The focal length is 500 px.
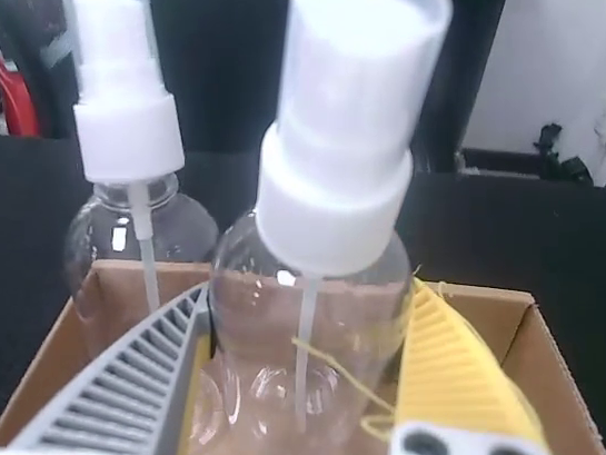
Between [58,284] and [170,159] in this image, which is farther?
[58,284]

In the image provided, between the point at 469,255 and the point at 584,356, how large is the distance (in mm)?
75

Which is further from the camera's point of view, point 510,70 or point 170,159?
point 510,70

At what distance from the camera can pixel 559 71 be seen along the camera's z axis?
143.0 centimetres

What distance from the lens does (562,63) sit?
1.417m

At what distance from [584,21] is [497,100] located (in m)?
0.285

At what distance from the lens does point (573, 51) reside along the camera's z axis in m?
1.394

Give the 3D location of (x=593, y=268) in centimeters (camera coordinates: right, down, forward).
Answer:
(15.9, 2.2, 28.8)

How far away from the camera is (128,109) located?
0.348 ft

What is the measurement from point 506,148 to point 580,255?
139.4 cm

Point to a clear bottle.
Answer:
(309, 328)

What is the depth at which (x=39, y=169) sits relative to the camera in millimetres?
323

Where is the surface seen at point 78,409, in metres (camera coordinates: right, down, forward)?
(-0.036, 0.029, 0.081)

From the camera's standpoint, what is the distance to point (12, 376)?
20.5 cm

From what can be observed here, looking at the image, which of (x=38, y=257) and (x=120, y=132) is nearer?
(x=120, y=132)

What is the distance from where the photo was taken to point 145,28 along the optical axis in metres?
0.106

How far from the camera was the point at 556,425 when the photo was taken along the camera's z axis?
0.502 feet

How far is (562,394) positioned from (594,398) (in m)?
0.088
